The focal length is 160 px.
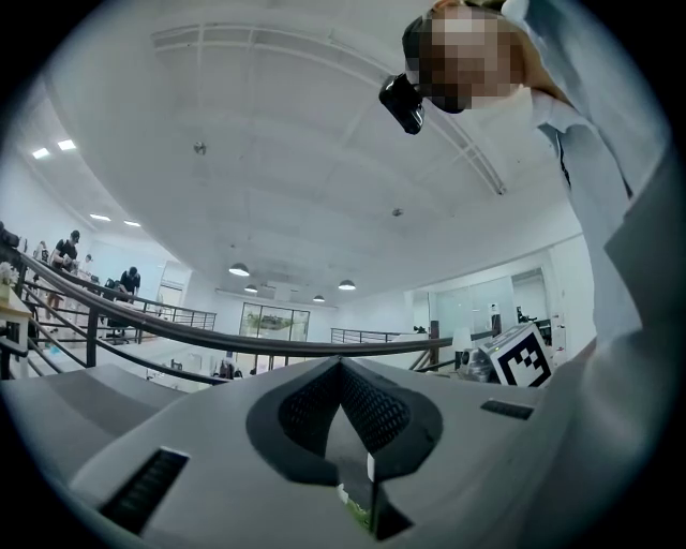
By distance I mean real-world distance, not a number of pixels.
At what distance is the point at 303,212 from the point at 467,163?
11.715ft

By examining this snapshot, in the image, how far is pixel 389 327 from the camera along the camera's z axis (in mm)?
5195

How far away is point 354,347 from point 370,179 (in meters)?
2.945

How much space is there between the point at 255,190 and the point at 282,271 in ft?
14.342

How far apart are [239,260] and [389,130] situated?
656.0 cm

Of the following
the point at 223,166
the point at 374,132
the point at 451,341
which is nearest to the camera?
the point at 451,341

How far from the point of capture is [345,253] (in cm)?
550.1

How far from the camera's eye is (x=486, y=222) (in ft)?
8.245

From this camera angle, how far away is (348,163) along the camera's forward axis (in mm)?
2469

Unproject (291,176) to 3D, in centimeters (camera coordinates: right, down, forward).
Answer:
(-101.6, -189.3, 275.5)

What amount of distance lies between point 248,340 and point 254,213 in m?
4.023

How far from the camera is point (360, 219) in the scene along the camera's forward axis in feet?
12.751

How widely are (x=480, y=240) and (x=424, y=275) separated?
1.550 meters

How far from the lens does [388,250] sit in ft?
16.924

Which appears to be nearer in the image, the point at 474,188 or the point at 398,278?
the point at 474,188

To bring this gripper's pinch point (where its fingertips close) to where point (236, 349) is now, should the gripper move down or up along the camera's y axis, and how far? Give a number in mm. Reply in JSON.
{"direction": "down", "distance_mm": 302}

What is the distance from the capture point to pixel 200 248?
4.140 meters

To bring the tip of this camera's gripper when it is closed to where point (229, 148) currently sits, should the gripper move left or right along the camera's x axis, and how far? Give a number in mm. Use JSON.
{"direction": "left", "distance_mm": 1985}

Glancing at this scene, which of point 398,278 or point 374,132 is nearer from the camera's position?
point 374,132

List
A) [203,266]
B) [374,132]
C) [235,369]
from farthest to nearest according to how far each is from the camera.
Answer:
1. [235,369]
2. [203,266]
3. [374,132]

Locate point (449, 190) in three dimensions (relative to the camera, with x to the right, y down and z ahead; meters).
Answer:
(2.132, -1.695, 2.694)

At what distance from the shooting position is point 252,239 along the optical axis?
4699 millimetres

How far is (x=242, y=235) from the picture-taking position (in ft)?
14.680

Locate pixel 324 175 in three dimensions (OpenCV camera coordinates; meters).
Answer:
(-0.364, -1.860, 2.739)

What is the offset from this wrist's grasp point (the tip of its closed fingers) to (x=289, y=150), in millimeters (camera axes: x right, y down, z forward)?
(-904, -2120, 2122)

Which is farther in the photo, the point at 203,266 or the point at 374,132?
the point at 203,266

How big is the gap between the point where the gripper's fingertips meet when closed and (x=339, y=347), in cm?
81.6
